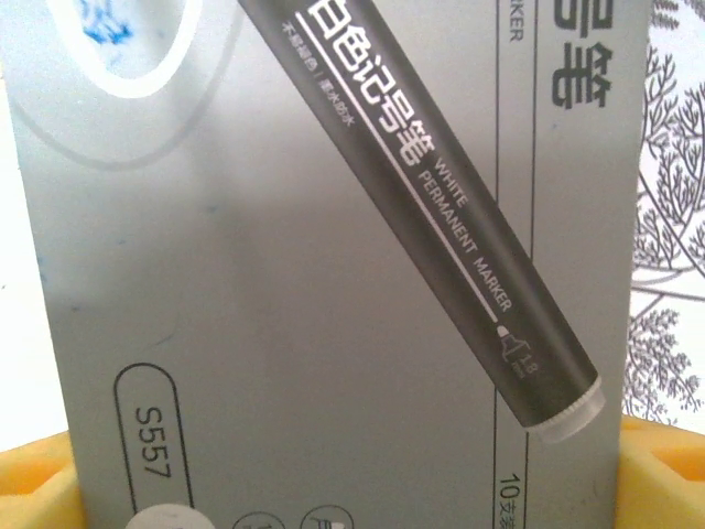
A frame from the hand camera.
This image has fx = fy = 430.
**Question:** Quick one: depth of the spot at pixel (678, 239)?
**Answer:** The spot at pixel (678, 239) sits about 10.1 centimetres away.

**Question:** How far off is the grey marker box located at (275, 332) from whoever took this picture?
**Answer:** Approximately 6.1 centimetres.

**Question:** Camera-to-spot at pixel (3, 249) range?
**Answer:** Looks like 8.8 centimetres.

